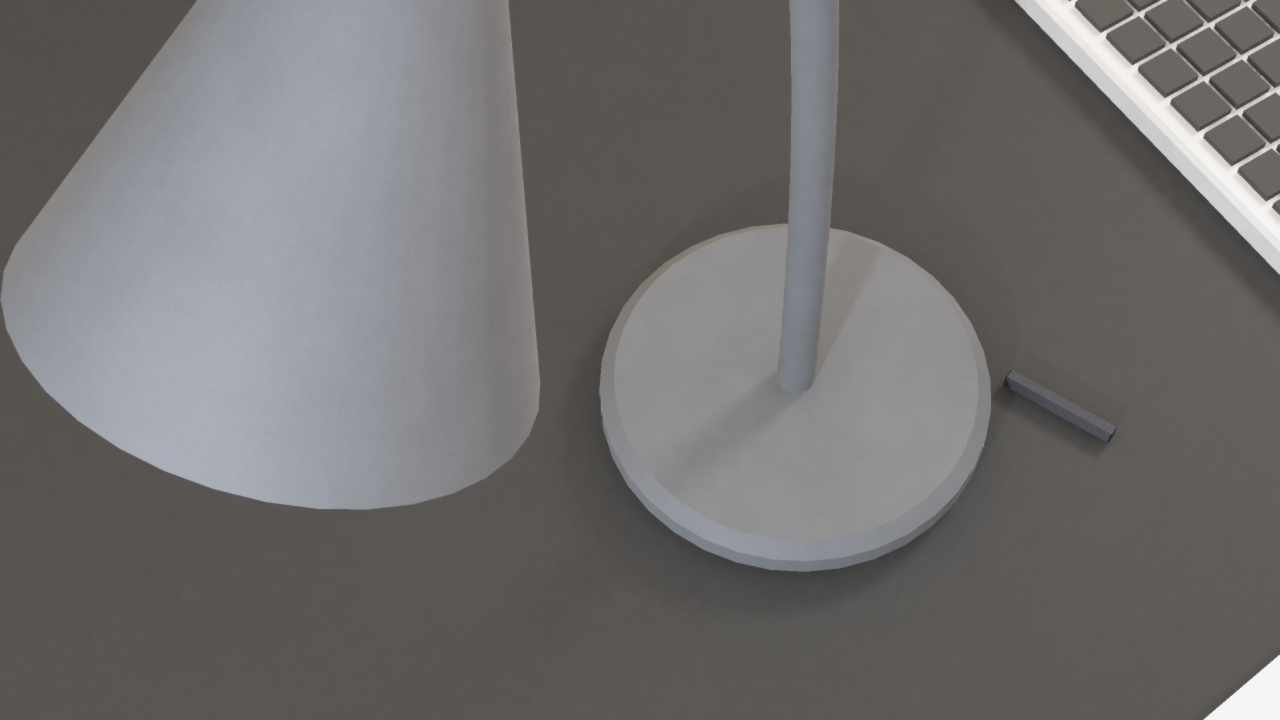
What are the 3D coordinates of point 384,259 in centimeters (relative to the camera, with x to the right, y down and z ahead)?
(-4.5, -1.8, 37.3)

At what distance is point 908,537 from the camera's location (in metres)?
0.72

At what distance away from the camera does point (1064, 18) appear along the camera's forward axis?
0.83 metres

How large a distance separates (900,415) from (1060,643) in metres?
0.09

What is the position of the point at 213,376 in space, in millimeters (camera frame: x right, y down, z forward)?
(-74, 3, 374)

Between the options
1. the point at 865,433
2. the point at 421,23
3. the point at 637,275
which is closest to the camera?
the point at 421,23

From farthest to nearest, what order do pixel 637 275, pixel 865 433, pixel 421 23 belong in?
pixel 637 275 → pixel 865 433 → pixel 421 23

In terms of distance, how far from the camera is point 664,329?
2.468 feet

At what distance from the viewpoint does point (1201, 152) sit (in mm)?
796

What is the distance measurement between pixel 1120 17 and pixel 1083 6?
0.01 m

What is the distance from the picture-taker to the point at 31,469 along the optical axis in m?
0.74

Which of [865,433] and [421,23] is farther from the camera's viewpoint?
[865,433]

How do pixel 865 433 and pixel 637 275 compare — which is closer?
pixel 865 433

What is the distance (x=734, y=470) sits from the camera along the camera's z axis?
2.372 feet

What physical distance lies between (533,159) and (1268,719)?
333 millimetres

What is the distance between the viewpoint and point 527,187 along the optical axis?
2.646 ft

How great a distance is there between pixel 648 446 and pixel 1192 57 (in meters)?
0.27

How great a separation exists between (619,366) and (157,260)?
379 mm

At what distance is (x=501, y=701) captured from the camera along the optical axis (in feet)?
2.29

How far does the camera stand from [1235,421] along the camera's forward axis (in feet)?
2.47

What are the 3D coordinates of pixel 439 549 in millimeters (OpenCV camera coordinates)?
(-68, 64, 728)

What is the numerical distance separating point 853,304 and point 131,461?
0.849ft

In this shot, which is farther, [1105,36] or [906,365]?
[1105,36]
